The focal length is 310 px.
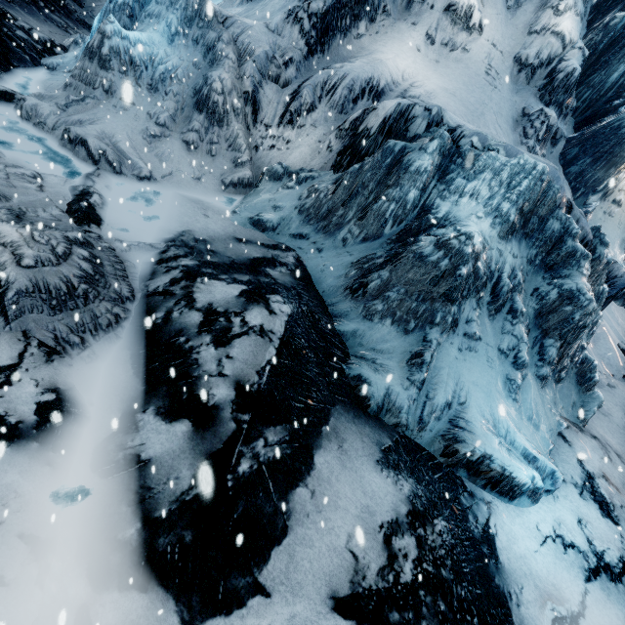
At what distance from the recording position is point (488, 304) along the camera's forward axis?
868 cm

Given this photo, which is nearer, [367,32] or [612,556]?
[612,556]

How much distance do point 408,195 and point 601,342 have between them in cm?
1219

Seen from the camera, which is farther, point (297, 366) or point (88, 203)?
point (88, 203)

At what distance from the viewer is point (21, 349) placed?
4875 mm

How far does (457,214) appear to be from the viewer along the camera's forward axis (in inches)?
361

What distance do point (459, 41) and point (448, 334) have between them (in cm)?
1733

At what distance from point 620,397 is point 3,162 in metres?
21.3

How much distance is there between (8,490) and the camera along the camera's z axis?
3936mm

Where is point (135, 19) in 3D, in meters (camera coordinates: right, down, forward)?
(-6.43, -10.65, 11.34)

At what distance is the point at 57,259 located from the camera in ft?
18.7

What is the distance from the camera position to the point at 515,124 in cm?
1606

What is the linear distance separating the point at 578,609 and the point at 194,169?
14.8 metres

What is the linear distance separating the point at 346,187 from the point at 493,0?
55.7ft

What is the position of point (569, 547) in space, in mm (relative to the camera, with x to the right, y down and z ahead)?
(5407, 4935, 6566)

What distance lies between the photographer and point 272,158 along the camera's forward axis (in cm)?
1196

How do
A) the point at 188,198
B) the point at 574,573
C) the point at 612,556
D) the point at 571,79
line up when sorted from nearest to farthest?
the point at 574,573
the point at 612,556
the point at 188,198
the point at 571,79

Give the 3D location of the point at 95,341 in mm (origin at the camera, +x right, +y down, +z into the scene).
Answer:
(-3960, 525, 5695)

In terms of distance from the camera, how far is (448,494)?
19.4 feet

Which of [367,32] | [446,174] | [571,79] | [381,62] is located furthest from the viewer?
[571,79]

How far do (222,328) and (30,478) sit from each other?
3.28 m

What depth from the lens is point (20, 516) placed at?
153 inches

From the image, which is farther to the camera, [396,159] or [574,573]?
[396,159]
